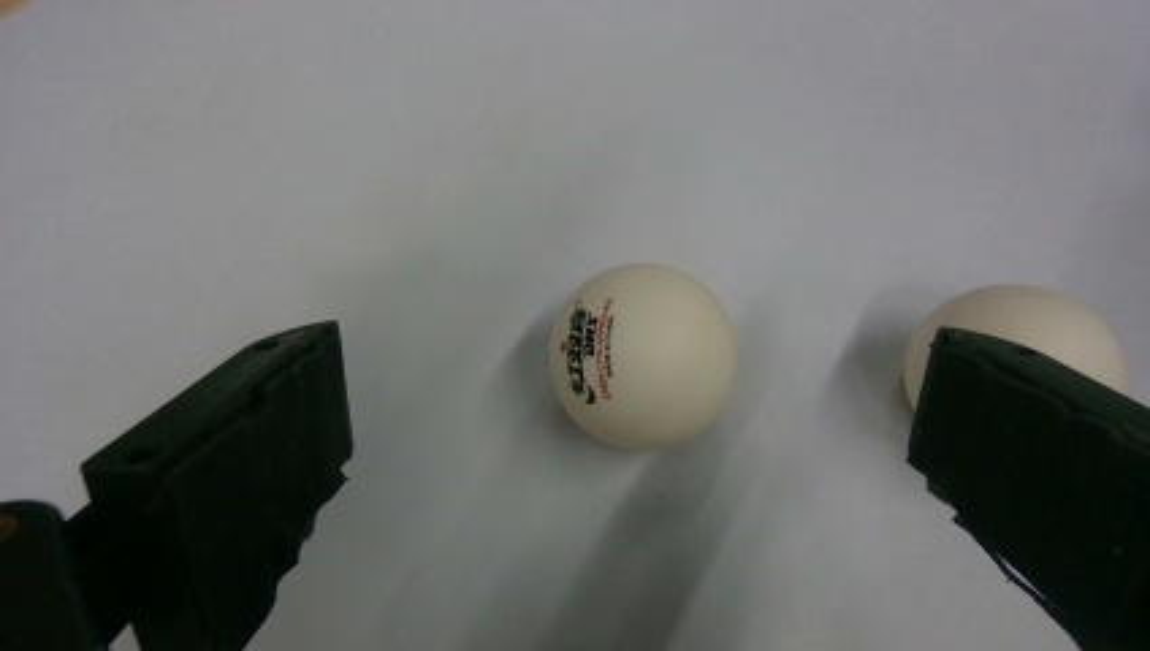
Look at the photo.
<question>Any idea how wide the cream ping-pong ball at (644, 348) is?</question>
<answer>around 3.8cm</answer>
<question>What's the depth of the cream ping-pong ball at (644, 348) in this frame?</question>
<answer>around 11.0cm</answer>
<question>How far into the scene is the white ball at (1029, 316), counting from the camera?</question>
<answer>around 11.6cm</answer>
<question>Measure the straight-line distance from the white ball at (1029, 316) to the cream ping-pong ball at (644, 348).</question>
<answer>around 7.8cm</answer>
